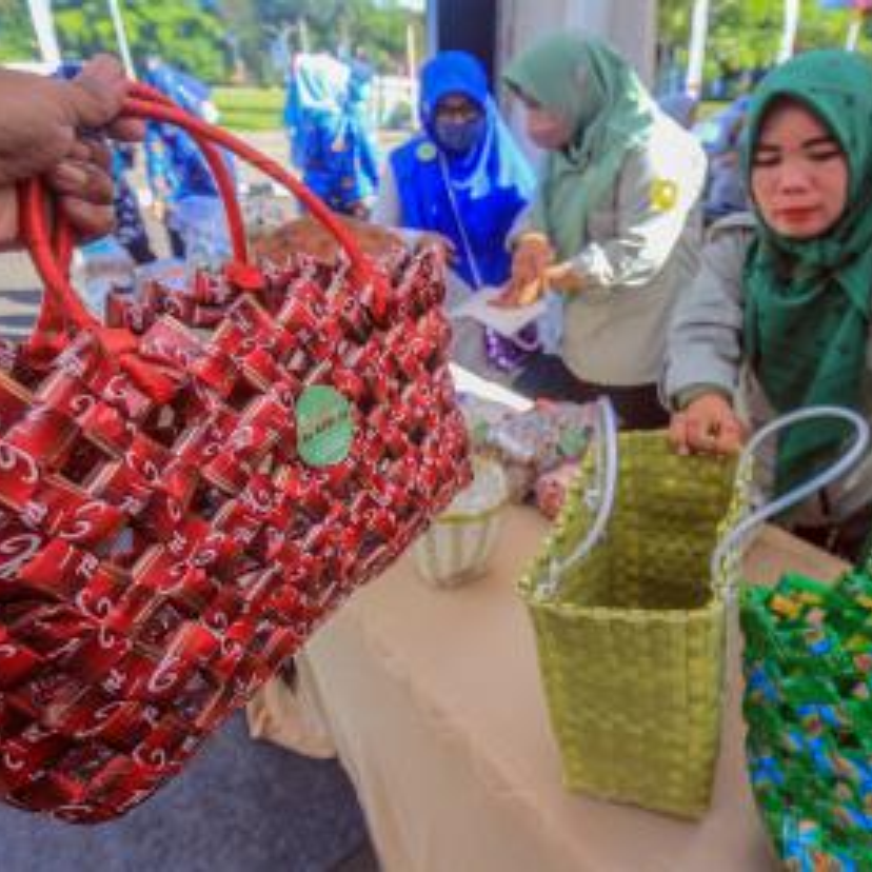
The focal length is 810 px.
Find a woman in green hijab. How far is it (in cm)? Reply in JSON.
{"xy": [605, 225], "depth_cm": 167.6}
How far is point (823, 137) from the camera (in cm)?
95.2
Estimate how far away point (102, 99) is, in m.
0.603
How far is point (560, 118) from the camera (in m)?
1.671
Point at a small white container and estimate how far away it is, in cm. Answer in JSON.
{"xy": [466, 532], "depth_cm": 87.6}
